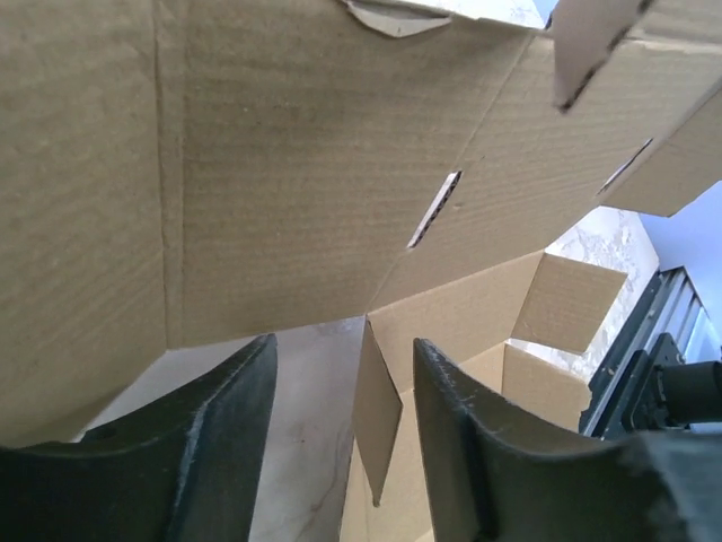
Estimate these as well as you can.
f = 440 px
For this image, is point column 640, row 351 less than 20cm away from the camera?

nope

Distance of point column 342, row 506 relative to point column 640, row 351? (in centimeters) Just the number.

44.4

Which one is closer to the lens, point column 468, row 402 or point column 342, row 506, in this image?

point column 468, row 402

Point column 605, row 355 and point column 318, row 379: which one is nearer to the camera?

point column 318, row 379

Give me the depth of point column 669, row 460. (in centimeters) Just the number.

3.2

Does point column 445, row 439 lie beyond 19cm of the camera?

nope

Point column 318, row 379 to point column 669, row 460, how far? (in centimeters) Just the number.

22.2

